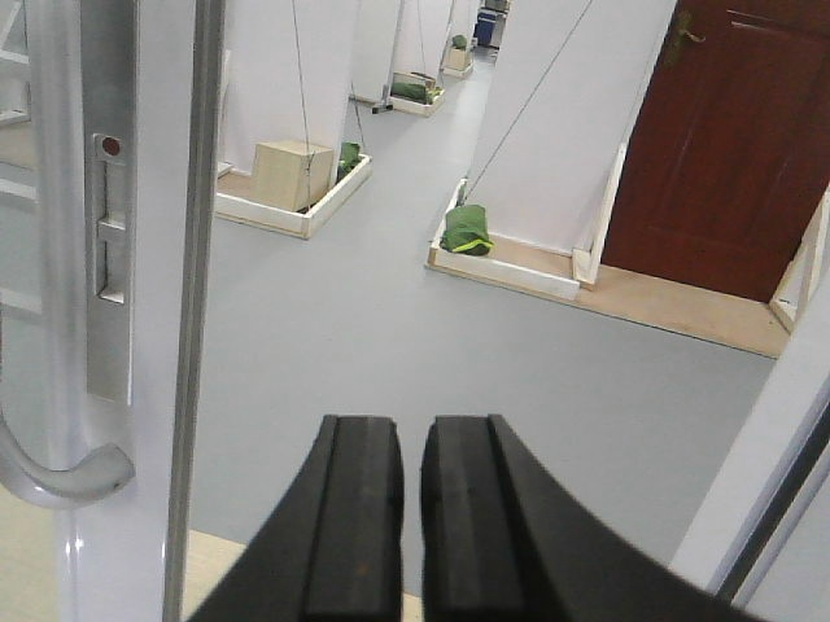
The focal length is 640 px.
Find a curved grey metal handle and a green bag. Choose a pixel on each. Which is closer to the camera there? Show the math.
Curved grey metal handle: at (105, 472), depth ≈ 42.3 cm
Green bag: at (464, 236), depth ≈ 254.8 cm
Compare the depths: 42.3 < 254.8
Closer to the camera: curved grey metal handle
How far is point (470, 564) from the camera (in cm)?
7.7
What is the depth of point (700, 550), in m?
0.401
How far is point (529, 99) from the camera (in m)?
2.783
